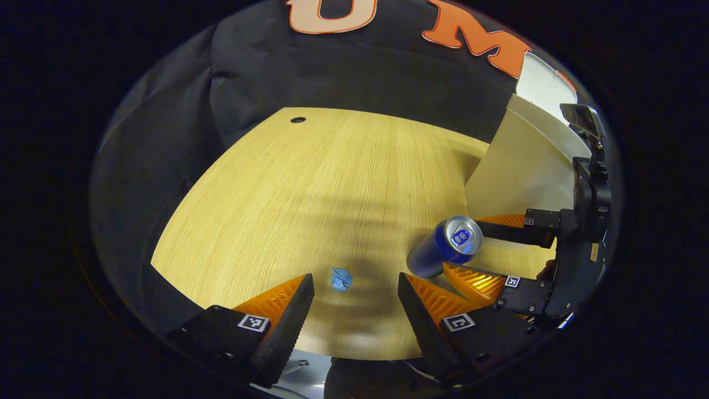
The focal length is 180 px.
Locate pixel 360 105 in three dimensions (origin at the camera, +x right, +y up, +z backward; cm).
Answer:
(2.0, 34.6, -47.4)

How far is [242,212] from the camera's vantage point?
255 mm

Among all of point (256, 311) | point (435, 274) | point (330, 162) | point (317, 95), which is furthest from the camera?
point (317, 95)

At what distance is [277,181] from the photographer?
0.301 meters

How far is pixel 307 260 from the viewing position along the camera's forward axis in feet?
0.723

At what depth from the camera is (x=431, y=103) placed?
42.5 cm

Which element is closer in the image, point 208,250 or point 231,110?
point 208,250

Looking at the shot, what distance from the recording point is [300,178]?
309 millimetres

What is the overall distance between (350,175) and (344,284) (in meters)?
0.211

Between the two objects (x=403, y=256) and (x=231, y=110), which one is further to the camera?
(x=231, y=110)

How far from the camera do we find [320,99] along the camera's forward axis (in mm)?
460

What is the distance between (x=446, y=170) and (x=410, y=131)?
179mm

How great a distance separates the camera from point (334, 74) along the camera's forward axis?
1.239 feet

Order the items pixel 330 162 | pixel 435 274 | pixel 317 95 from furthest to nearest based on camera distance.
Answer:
pixel 317 95, pixel 330 162, pixel 435 274

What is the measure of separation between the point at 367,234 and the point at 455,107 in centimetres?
52.2

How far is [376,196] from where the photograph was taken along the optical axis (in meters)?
0.296

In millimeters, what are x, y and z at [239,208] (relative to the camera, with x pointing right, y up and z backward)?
(-198, -8, -259)

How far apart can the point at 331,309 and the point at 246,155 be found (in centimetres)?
38.6

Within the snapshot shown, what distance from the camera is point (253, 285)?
0.189 metres

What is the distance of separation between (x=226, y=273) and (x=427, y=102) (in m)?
0.664

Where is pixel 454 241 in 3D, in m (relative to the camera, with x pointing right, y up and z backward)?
(0.098, -0.042, -0.149)

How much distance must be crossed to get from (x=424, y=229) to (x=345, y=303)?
171 millimetres

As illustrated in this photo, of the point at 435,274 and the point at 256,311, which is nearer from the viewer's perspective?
the point at 256,311
